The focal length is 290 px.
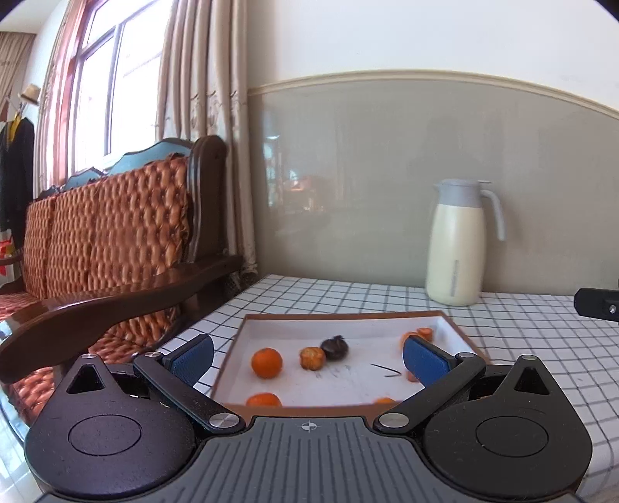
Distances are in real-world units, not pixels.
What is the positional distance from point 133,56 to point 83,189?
79.8 cm

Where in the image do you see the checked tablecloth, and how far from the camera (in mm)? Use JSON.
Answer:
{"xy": [542, 348], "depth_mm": 367}

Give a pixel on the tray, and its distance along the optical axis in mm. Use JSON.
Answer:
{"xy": [341, 319], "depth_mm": 455}

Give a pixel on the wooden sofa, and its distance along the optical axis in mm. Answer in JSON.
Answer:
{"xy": [116, 240], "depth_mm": 755}

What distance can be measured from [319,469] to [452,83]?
2.652 ft

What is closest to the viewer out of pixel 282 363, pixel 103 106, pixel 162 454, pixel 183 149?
pixel 162 454

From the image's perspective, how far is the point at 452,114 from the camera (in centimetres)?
58.8

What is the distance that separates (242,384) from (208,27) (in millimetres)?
992

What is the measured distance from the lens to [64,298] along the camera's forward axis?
34.5 centimetres

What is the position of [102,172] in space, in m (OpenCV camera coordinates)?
(-0.812, -0.372, 0.882)

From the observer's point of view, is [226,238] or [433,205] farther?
[226,238]

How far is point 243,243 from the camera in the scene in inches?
31.89

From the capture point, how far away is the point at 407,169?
66.7 centimetres

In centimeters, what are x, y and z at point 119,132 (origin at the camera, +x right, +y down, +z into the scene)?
(-94.7, -67.1, 110.4)

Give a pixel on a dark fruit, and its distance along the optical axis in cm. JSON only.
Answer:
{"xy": [335, 347], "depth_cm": 39.7}

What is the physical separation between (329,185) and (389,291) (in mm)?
315

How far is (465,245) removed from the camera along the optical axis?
0.535m

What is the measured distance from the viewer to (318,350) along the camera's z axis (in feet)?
1.279

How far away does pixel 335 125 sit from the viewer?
69.4 centimetres

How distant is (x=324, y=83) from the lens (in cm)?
66.9

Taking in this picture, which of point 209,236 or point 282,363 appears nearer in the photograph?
point 282,363
